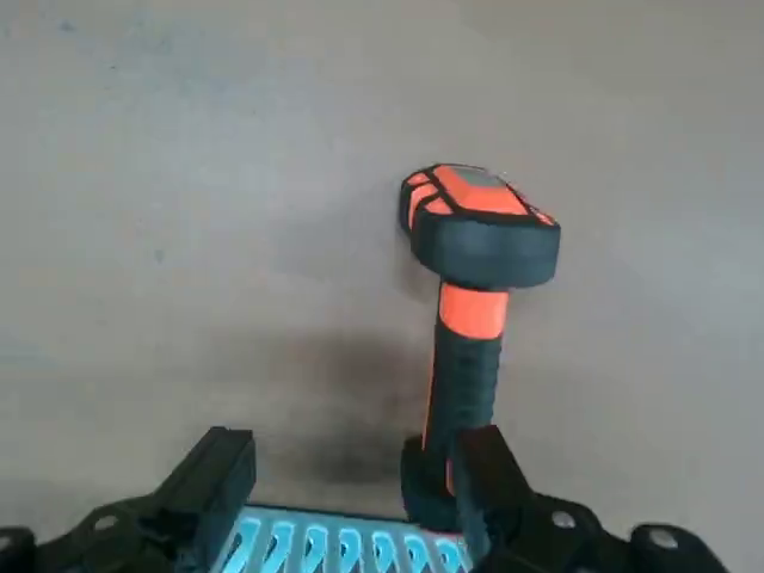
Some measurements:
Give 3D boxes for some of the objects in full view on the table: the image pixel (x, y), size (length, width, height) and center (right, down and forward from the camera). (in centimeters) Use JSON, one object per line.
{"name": "orange black barcode scanner", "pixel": [463, 223], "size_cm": [18.1, 6.0, 9.4], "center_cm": [4.1, 2.6, 24.3]}

